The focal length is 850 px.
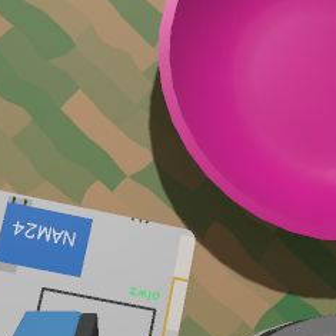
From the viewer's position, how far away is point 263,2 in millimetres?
250

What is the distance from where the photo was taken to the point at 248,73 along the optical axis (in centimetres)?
24.5

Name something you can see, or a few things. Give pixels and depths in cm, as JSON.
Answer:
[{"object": "bowl", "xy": [332, 73], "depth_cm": 24.8}]

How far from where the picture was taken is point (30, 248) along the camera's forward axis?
0.229 meters

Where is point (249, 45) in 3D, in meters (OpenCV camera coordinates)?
(0.024, -0.036, 0.247)

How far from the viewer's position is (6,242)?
228mm

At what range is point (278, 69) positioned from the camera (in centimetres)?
24.6

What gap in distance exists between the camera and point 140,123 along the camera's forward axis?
0.791ft

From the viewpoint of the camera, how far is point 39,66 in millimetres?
241

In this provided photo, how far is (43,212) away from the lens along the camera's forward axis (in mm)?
231
